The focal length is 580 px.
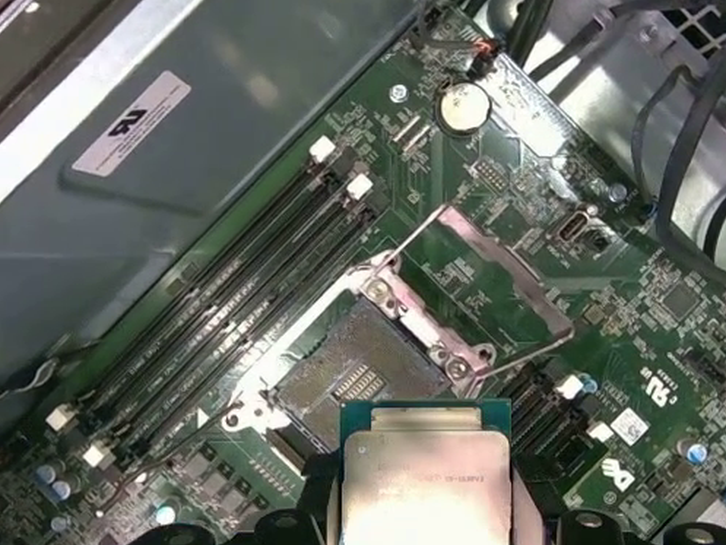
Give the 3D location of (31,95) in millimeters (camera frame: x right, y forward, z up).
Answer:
(-54, 95, 29)

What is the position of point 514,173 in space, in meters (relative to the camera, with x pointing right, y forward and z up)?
(0.065, 0.241, 0.042)

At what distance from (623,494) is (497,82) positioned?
0.607 ft

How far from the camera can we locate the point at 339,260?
0.801ft

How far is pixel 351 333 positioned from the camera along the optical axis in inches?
9.57

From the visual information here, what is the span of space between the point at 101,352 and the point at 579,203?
0.212 m

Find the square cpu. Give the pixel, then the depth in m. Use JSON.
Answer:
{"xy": [424, 503], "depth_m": 0.143}

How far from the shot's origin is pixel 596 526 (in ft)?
0.341

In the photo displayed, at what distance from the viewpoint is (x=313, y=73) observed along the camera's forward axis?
202 mm

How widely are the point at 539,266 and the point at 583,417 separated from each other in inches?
2.51

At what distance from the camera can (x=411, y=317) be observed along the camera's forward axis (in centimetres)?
23.8

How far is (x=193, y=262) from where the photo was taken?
0.809 ft

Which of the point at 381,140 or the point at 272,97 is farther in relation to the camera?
the point at 381,140

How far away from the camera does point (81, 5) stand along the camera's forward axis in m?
0.093

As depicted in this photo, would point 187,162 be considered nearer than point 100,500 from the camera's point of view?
Yes

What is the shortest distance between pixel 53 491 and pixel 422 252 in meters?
0.188

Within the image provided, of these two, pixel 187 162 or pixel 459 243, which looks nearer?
pixel 187 162

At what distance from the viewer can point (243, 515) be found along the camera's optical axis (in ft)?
0.815
